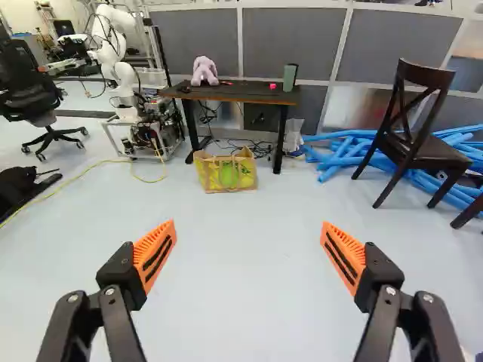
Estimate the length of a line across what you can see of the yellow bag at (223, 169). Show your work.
True size ≈ 47.5 cm
Edge pixels: (197, 172), (255, 167)
Size in the image = sqrt((255 - 197)^2 + (172 - 167)^2) = 58 px
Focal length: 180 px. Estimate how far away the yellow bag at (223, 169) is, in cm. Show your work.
Depth = focal length * true size / size in the image = 180 * 47.5 / 58 = 147.4 cm
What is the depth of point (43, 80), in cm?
173.3
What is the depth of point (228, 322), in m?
0.83
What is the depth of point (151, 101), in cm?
166.1
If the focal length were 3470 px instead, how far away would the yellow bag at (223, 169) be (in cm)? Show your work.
Depth = focal length * true size / size in the image = 3470 * 47.5 / 58 = 2841.8 cm
